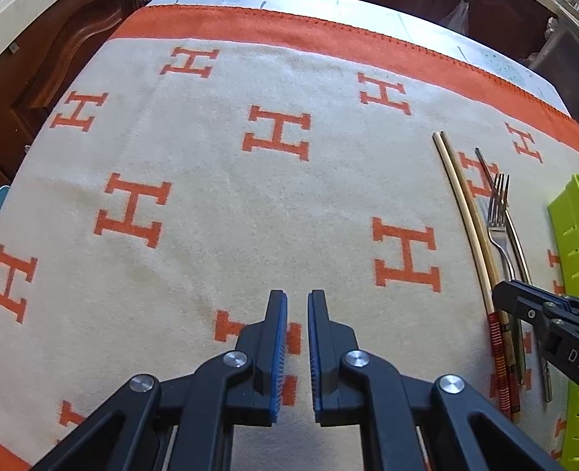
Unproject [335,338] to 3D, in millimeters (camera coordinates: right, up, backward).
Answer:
(14, -32, -91)

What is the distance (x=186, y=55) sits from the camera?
0.23 m

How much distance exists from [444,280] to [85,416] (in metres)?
0.23

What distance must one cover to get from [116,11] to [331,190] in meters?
0.45

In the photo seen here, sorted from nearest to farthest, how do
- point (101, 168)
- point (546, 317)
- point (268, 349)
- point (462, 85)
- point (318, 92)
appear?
point (268, 349) → point (546, 317) → point (101, 168) → point (318, 92) → point (462, 85)

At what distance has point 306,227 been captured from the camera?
0.18 metres

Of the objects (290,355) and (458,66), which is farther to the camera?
(458,66)

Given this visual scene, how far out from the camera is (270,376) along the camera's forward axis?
78 mm

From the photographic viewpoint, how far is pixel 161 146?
0.19m

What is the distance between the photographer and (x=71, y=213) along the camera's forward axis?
6.52 inches

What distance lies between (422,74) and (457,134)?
0.08 metres

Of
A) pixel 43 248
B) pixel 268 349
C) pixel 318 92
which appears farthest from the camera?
pixel 318 92

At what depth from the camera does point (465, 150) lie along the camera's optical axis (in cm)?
22.7

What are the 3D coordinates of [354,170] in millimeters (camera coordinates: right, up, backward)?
(44, 44, -202)

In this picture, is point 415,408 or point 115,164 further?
point 115,164

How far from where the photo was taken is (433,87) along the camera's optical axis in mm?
256

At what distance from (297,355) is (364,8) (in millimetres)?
411

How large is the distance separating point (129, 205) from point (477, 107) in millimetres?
327

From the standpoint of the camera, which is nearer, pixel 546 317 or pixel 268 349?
pixel 268 349

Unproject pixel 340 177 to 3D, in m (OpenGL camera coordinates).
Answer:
(0.033, 0.038, -0.199)

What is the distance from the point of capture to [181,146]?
194 millimetres

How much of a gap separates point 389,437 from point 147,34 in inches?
13.99

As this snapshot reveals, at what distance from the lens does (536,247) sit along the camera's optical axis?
0.20 meters
